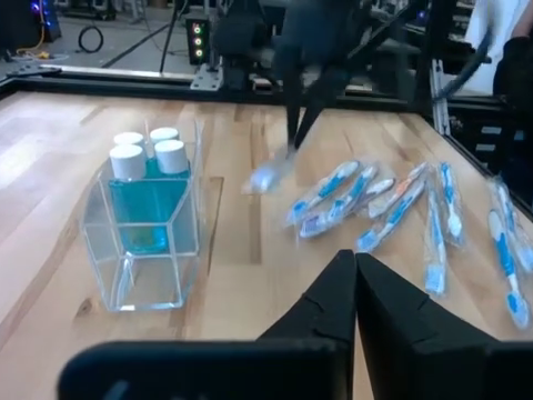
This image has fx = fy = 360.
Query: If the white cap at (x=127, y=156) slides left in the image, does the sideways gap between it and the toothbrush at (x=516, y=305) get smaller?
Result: no
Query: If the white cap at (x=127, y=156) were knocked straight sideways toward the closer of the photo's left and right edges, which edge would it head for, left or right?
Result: left
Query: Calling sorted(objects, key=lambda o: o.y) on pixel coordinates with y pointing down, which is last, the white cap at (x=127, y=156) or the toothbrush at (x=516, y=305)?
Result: the toothbrush
